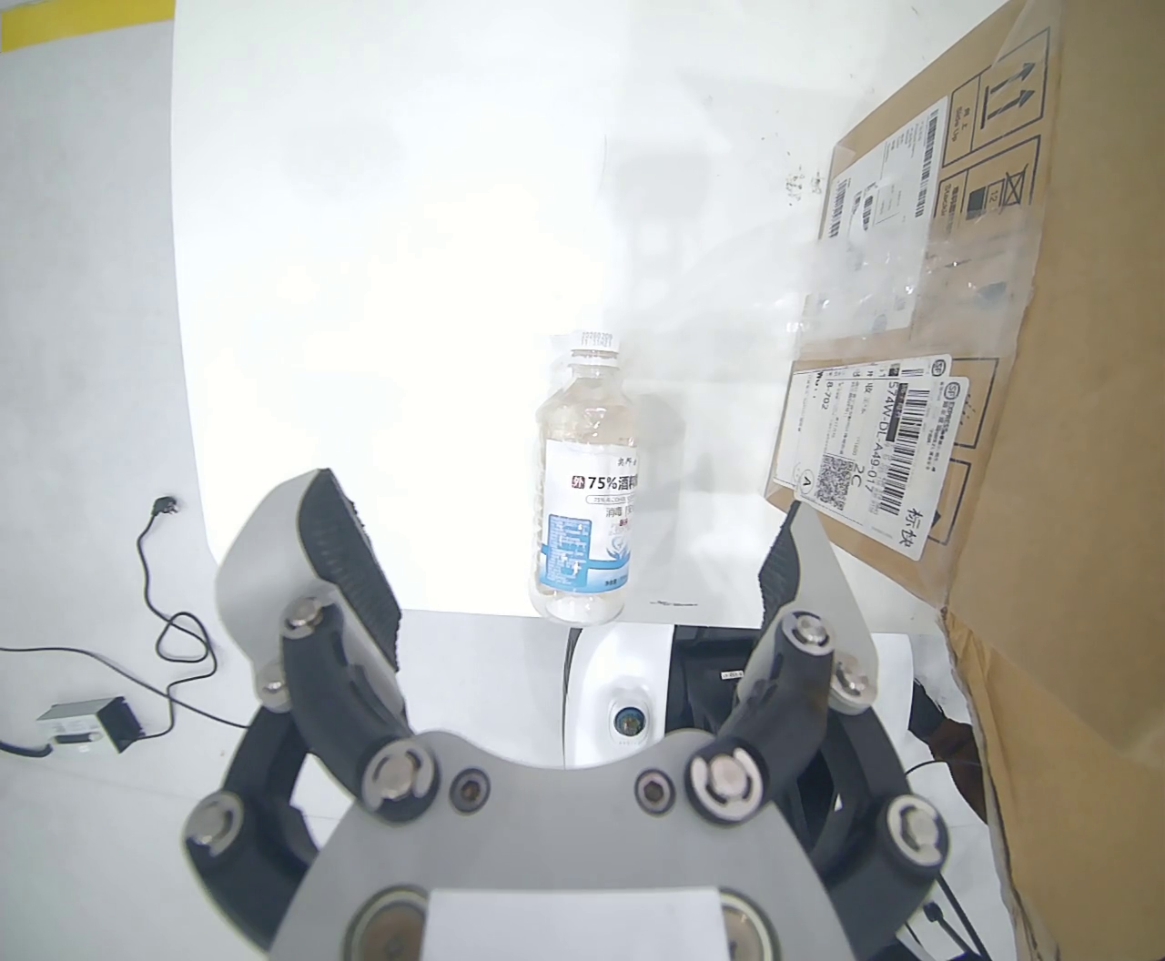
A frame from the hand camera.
(1) Tell me how wide the blue-and-white label is. Give it in inches. Roughly is fine. Answer in JSON.
Solution: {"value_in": 2}
(2) How far away from the viewer does the blue-and-white label sit? Give it in inches. Roughly is fine. Answer in JSON.
Solution: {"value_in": 10}
